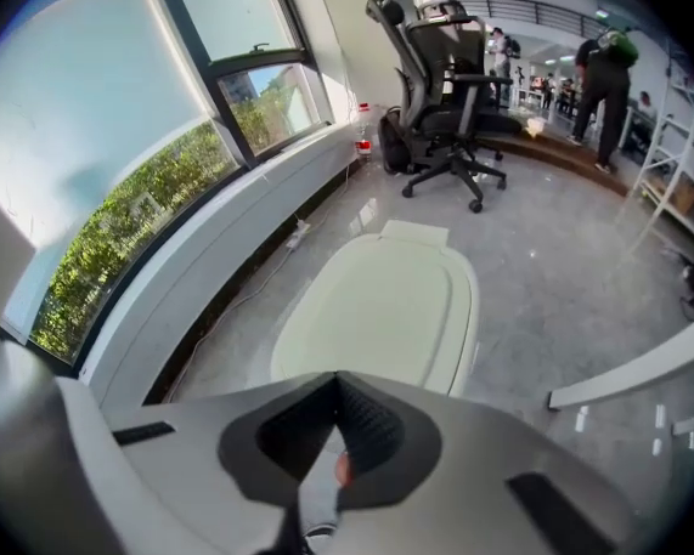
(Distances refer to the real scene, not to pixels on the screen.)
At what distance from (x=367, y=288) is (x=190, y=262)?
0.808 metres

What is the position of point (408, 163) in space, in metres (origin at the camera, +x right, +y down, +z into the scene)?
(0.443, -0.807, 1.148)

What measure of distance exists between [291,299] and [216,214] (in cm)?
50.3

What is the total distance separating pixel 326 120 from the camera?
130.8 centimetres

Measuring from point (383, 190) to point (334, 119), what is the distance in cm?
87.5

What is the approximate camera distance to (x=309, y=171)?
1.020m

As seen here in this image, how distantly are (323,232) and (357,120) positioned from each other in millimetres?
922

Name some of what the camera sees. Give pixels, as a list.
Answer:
- black office chair (446, 86)

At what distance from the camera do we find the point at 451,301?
0.189 metres

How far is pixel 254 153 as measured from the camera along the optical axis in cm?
101.0

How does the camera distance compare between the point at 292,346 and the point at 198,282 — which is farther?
the point at 198,282

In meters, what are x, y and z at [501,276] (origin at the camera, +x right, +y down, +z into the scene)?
(0.584, -0.006, 0.583)

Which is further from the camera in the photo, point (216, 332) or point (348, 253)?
point (216, 332)

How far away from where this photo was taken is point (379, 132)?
1045 millimetres

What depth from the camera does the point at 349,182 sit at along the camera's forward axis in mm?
1299

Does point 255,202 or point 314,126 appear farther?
point 314,126

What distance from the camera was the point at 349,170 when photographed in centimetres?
132.6

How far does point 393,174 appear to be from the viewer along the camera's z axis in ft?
4.034
